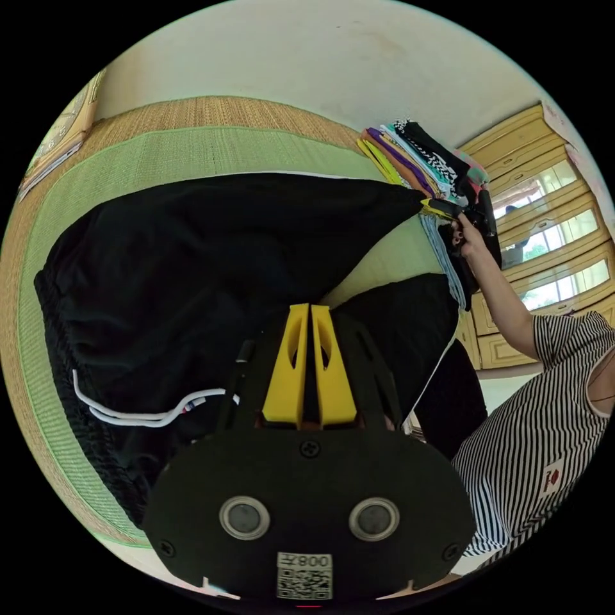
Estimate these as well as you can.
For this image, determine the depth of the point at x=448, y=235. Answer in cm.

Roughly 57.6 centimetres

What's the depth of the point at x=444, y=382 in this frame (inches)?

Roughly 17.1 inches

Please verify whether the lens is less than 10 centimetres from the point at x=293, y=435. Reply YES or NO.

YES

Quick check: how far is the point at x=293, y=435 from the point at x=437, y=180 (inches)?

Roughly 32.0 inches

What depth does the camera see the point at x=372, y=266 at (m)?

Roughly 0.381 metres

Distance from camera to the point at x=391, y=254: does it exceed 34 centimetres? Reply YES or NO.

YES

